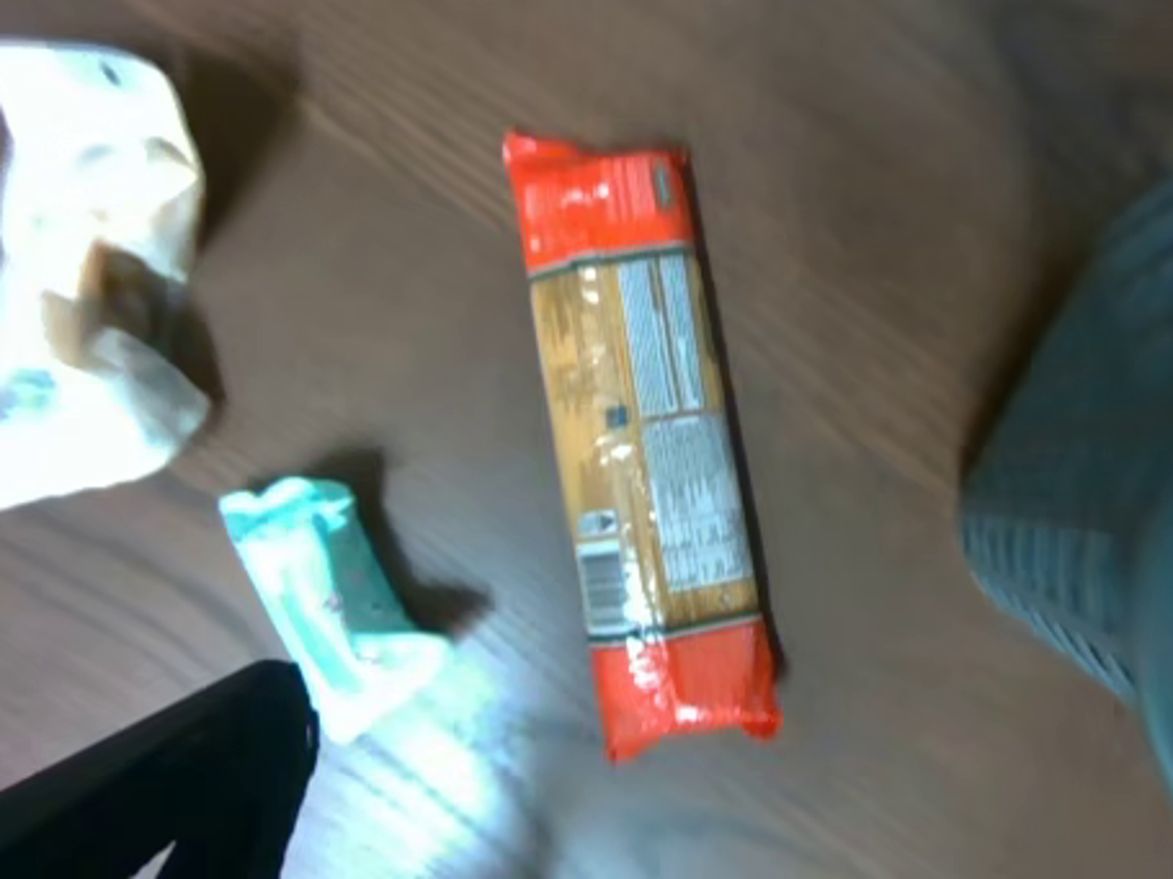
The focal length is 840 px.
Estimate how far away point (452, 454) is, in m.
0.430
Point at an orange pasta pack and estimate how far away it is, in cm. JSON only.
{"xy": [630, 362], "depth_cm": 40.3}
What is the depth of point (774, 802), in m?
0.427
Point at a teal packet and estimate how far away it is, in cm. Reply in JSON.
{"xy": [359, 648], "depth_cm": 37.2}
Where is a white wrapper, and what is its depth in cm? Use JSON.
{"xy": [91, 405], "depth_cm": 36.7}
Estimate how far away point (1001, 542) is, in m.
0.337
